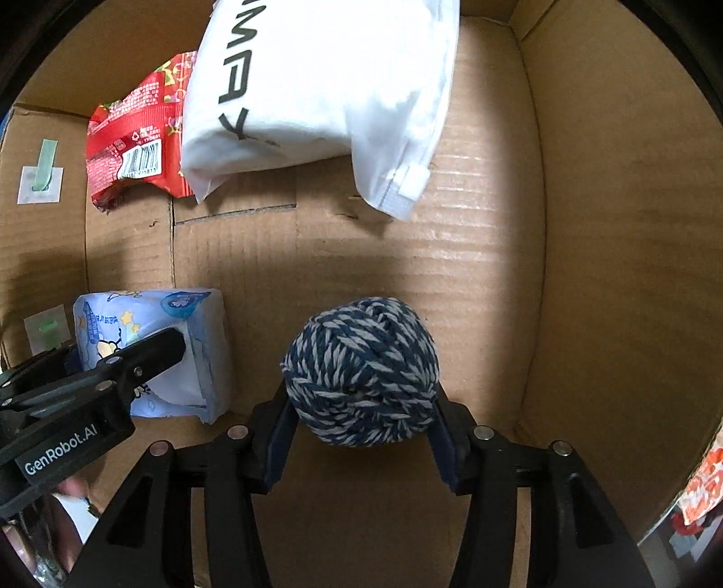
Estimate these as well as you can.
Query: Tell me which of the tissue pack seen at (162, 319) and the white pouch seen at (316, 86) sits nearer to the lens. Answer in a sentence.
Result: Of the tissue pack seen at (162, 319) and the white pouch seen at (316, 86), the shallower in depth is the white pouch.
Query: Now find how far the spot at (568, 222) is from the white pouch seen at (316, 86). Answer in a sentence.
Result: The estimated distance from the spot at (568, 222) to the white pouch seen at (316, 86) is 10.3 cm.
Query: What's the camera's distance to the box seen at (498, 272)? Answer in a sentence.
Result: The camera sees the box seen at (498, 272) at a depth of 10.9 cm.
Query: Say the depth of the spot at (482, 135). Tell me briefly.
Result: The depth of the spot at (482, 135) is 9.3 cm.
